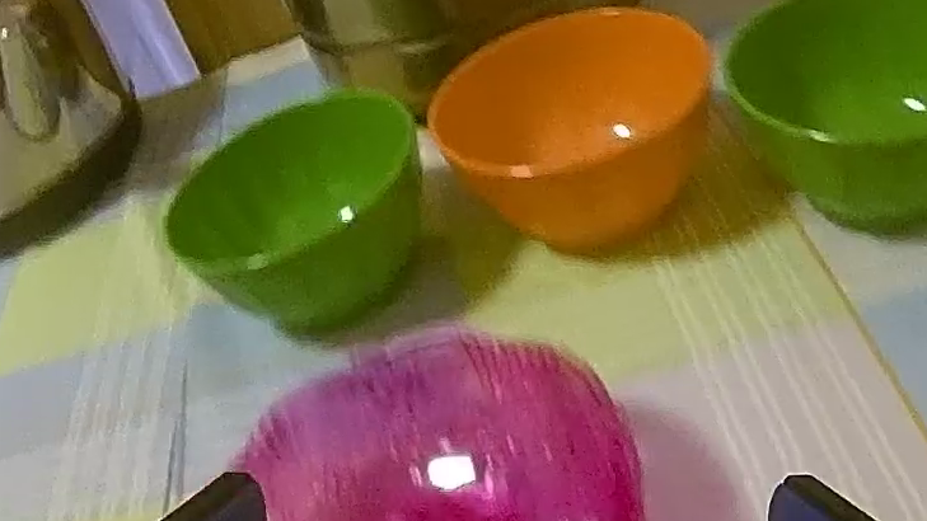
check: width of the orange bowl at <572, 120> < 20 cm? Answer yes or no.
Yes.
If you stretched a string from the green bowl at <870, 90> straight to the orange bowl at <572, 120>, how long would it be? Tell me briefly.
They're about 16.7 cm apart.
